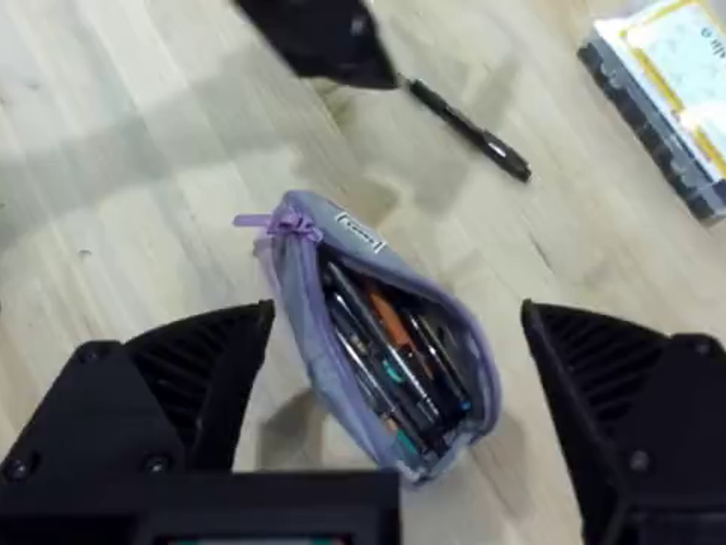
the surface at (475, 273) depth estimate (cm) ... 44
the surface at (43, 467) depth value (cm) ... 12
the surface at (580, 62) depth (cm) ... 49
